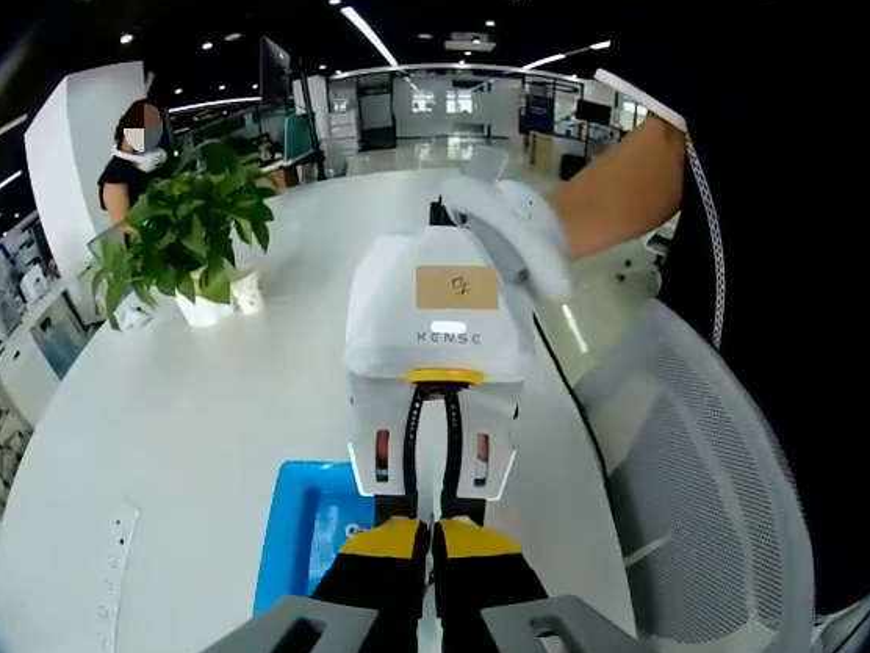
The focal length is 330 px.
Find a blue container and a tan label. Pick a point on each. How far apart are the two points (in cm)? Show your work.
Blue container: at (318, 506), depth: about 30.6 cm
Tan label: at (443, 287), depth: about 10.1 cm
Difference in the image plane: about 20.1 cm
Depth difference = 30.6 - 10.1 = 20.5 cm
Distance = sqrt(difference in the image plane^2 + depth difference^2) = sqrt(20.1^2 + 20.5^2) = 28.7 cm
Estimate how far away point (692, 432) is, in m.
0.249
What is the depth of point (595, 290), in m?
1.898
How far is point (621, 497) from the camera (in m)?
0.311
